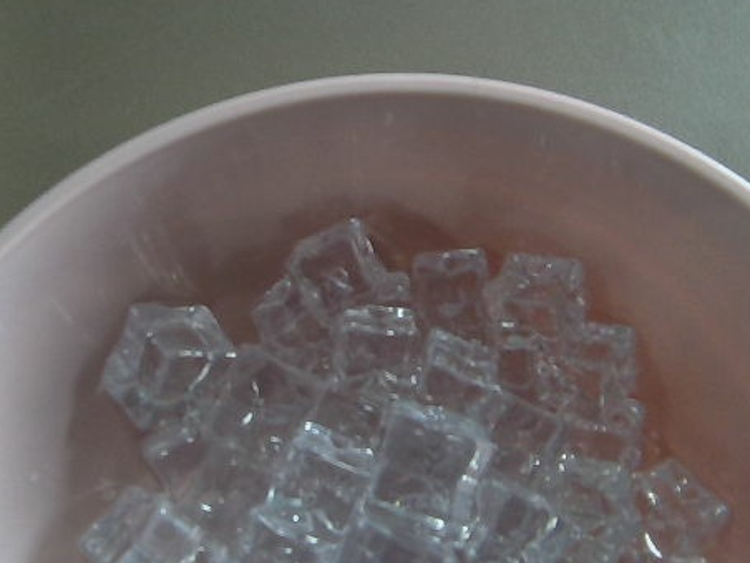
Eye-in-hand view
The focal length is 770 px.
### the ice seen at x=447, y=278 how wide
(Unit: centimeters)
Around 1.7 cm

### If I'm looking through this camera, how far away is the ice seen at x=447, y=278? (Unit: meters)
Around 0.193 m

